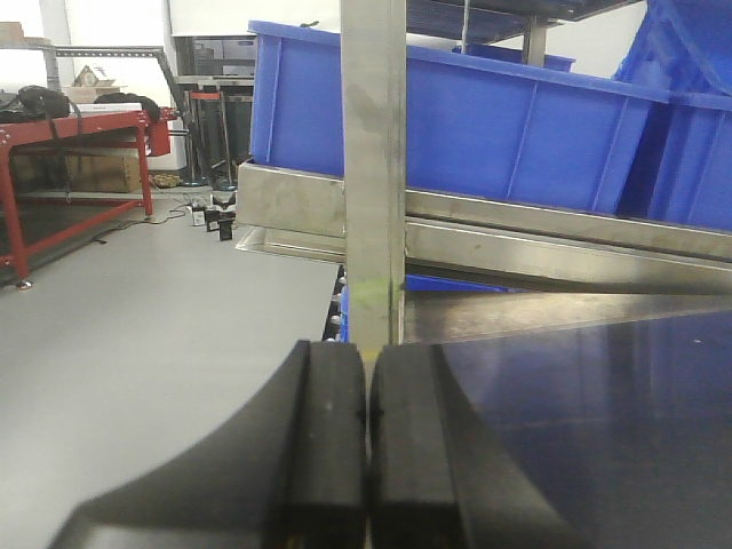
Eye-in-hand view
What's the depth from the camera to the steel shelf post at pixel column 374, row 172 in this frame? The range from the camera to the steel shelf post at pixel column 374, row 172 is 59.6 centimeters.
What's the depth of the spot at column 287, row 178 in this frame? The range from the camera to the spot at column 287, row 178 is 65.5 centimeters.
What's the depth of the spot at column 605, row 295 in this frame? The range from the camera to the spot at column 605, row 295 is 58.3 centimeters.
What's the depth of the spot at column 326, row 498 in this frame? The range from the camera to the spot at column 326, row 498 is 7.4 centimeters.
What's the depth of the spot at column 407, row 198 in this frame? The range from the camera to the spot at column 407, row 198 is 65.2 centimeters.
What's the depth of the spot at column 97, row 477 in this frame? The range from the camera to the spot at column 97, row 477 is 137.5 centimeters.
